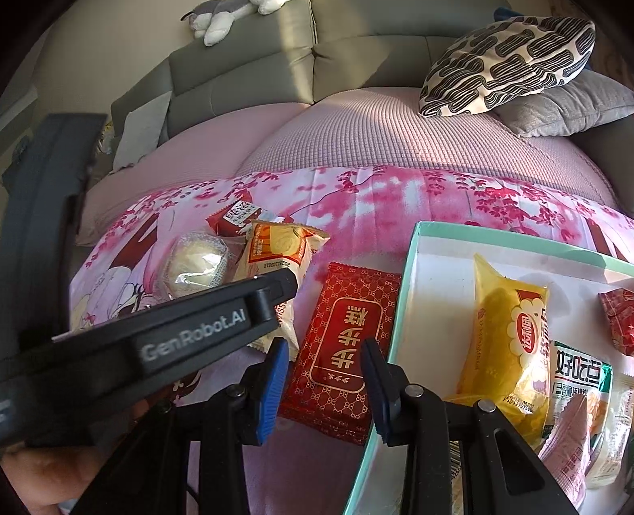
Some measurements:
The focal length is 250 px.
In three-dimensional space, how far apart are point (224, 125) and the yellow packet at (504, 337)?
~33.5 in

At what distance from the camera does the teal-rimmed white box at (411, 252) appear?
~5.8 in

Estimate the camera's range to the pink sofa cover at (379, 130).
~13.3 in

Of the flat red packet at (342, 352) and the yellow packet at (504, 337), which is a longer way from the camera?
the flat red packet

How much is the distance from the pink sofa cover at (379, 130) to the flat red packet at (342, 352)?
~13.1 in

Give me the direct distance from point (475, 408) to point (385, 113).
~17.4 in

